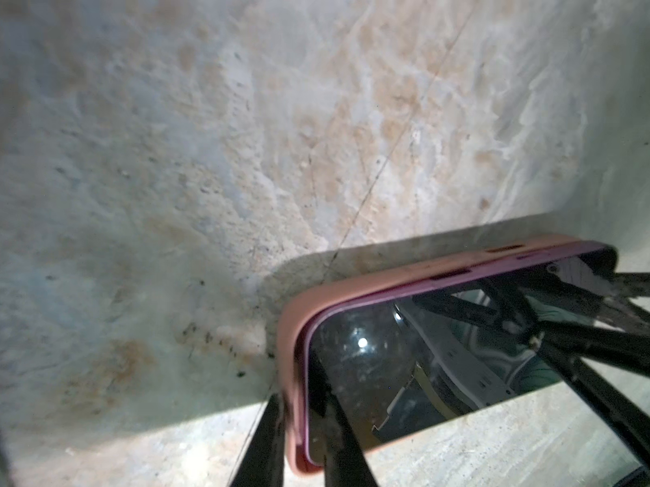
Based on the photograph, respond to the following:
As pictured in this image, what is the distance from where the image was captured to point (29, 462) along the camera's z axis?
6.9cm

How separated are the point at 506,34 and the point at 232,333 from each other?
0.125m

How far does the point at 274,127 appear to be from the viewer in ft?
0.237

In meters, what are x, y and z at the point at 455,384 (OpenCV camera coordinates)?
(0.055, 0.056, 0.120)

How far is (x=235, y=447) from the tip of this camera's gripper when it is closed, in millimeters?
31

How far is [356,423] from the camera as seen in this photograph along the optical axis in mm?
103

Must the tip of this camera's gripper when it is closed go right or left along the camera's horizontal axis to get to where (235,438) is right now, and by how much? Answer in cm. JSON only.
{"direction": "left", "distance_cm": 2.4}

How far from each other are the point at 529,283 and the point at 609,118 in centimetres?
7.7

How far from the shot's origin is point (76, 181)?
0.188ft

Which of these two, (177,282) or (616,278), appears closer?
(177,282)

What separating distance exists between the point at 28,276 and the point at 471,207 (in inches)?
5.41

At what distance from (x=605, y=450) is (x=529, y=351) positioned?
0.911ft

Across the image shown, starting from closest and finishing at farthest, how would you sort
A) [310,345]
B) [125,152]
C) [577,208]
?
[125,152], [310,345], [577,208]

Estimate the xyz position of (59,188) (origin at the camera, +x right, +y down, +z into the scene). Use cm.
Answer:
(-5.9, -1.2, 5.6)

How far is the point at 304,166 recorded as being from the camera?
0.258ft

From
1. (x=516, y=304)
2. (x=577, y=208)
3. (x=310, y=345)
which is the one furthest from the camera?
(x=577, y=208)

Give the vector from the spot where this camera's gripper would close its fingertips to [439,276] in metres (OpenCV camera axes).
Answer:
(0.048, -0.042, 0.005)

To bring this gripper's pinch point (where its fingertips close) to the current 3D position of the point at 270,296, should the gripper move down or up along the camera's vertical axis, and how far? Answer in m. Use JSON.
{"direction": "up", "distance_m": 0.037}

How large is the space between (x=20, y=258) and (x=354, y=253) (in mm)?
88

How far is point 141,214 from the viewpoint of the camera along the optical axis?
64 mm

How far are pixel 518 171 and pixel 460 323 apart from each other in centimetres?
6.1

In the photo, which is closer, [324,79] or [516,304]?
[324,79]

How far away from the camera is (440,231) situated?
10.8cm

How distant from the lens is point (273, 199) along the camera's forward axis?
7.7cm

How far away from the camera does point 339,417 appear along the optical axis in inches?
3.11

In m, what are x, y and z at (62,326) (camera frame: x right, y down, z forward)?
(-0.067, 0.020, 0.063)

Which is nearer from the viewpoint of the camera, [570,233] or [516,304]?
[516,304]
